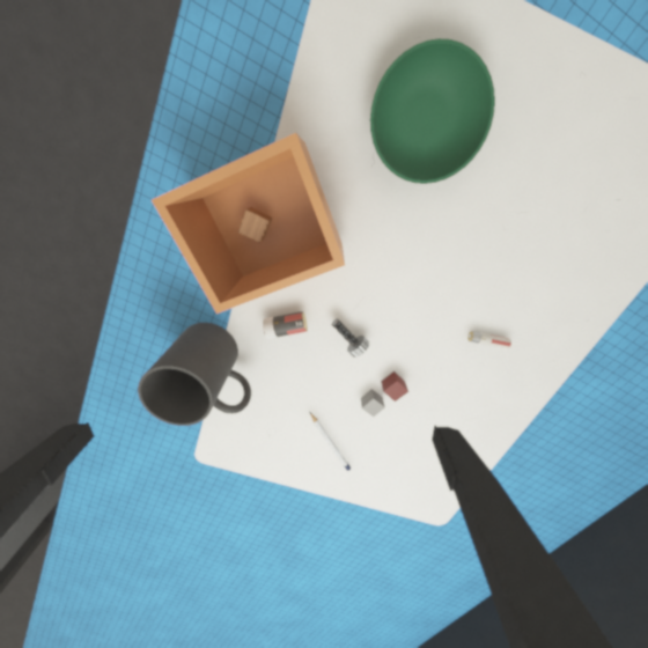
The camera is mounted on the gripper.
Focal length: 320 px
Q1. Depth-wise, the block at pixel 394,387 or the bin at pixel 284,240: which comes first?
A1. bin

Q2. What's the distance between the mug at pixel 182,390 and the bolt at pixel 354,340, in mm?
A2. 220

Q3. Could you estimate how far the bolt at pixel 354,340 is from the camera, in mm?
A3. 399

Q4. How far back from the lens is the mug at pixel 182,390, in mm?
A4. 397

